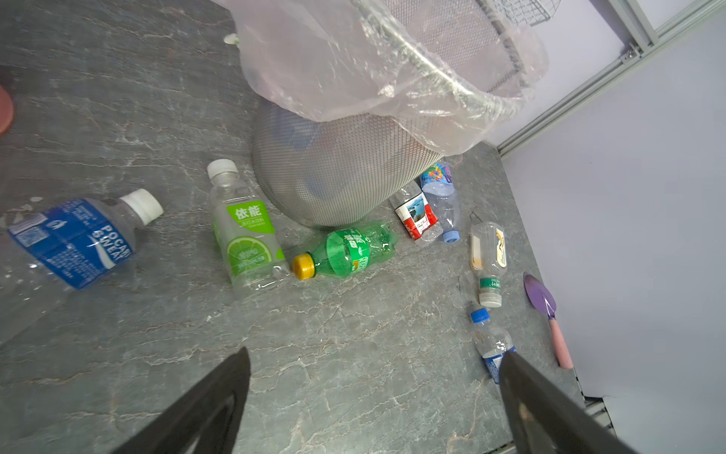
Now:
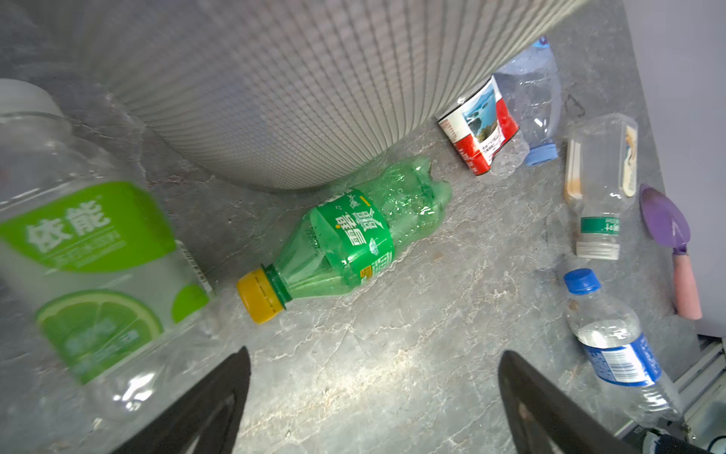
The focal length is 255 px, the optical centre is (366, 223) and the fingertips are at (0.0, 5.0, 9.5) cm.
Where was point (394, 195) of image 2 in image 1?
[371, 231]
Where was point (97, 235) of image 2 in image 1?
[256, 218]
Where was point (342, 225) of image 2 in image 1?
[347, 238]
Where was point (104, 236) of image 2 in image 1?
[258, 219]
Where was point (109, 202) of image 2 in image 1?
[261, 208]
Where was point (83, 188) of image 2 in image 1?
[255, 200]
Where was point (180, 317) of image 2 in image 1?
[278, 257]
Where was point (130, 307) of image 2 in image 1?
[263, 247]
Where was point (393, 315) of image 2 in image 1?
[363, 307]
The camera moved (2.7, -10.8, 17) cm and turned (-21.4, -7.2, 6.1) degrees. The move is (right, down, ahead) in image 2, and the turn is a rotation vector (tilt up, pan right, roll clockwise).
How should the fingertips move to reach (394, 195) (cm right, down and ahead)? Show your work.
Same point in image 1: (371, 231)
Lens distortion: small
Without the rotation = (371, 231) rotated by (21.4, 7.2, -6.1) degrees = (400, 129)
Shift in y = 129 − 195 = -66 px
Pixels from centre = 129 − 223 = -94 px
Depth = (focal length × move down − pixels from centre × move ahead) ÷ shift = (255 × (-10.8) − (-94) × 17) ÷ (-66) = (-2754 − (-1598)) ÷ (-66) = -1156 ÷ (-66) = 17.5 cm
Right of the camera = (x − centre x) × depth ÷ focal length = (394 − 366) × 17.5 ÷ 255 = 1.9 cm
Down from the camera = (y − centre y) × depth ÷ focal length = (195 − 223) × 17.5 ÷ 255 = -1.9 cm
Offset = (right, down, depth) − fingertips = (1.9, -1.9, 17.5) − (0.0, 5.0, 9.5) = (1.9, -6.9, 8.0) cm
Between the fingers? no
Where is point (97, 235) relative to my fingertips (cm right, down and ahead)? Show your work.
Same point in image 1: (256, 218)
Lens distortion: small
Without the rotation = (256, 218) rotated by (21.4, 7.2, -6.1) degrees = (281, 131)
Shift in x = 281 − 97 = 184 px
Pixels from centre = 281 − 366 = -85 px
Depth = (focal length × move right − pixels from centre × move ahead) ÷ shift = (255 × 2.7 − (-85) × 17) ÷ 184 = (688.5 − (-1445)) ÷ 184 = 2133.5 ÷ 184 = 11.6 cm
Right of the camera = (x − centre x) × depth ÷ focal length = (97 − 366) × 11.6 ÷ 255 = -12.2 cm
Down from the camera = (y − centre y) × depth ÷ focal length = (235 − 223) × 11.6 ÷ 255 = 0.5 cm
Offset = (right, down, depth) − fingertips = (-12.2, 0.5, 11.6) − (0.0, 5.0, 9.5) = (-12.2, -4.5, 2.1) cm
Between the fingers? no
